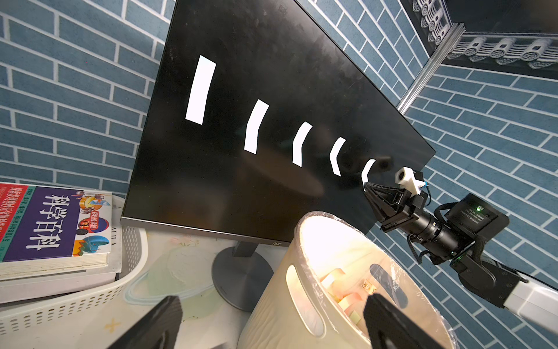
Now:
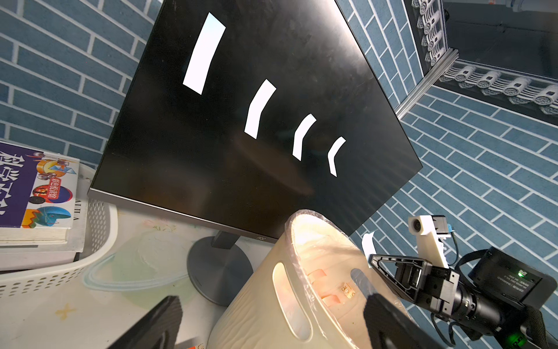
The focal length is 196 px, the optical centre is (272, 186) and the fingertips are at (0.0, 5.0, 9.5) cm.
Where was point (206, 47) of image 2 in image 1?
[201, 83]
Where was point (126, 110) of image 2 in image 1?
[143, 146]
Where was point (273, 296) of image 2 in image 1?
[288, 297]
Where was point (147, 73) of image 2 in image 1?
[156, 115]
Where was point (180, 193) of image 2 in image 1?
[199, 210]
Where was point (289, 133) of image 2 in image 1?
[288, 142]
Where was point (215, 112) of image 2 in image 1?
[218, 136]
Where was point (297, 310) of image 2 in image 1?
[310, 308]
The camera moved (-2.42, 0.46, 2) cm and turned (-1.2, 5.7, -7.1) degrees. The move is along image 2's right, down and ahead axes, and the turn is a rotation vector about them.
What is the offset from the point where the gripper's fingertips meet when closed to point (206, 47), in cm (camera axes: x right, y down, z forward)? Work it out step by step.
Same point in image 1: (201, 83)
Lens distortion: small, but non-square pixels can throw off triangulation
Depth ≈ 21.4 cm
Right of the camera ≈ -7.3 cm
Down from the camera ≈ -14.3 cm
From the fingertips = (right, down, depth) - fingertips = (-7.3, -14.3, 21.4) - (0.0, 5.0, 9.5) = (-7.3, -19.3, 11.9) cm
Would closing now pinch that exact spot? no
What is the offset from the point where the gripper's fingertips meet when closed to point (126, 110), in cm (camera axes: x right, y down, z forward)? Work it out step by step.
Same point in image 1: (143, 146)
Lens distortion: small, but non-square pixels can throw off triangulation
Depth ≈ 22.4 cm
Right of the camera ≈ -16.8 cm
Down from the camera ≈ -8.3 cm
From the fingertips = (right, down, depth) - fingertips = (-16.8, -8.3, 22.4) - (0.0, 5.0, 9.5) = (-16.8, -13.3, 12.9) cm
Would closing now pinch that exact spot? no
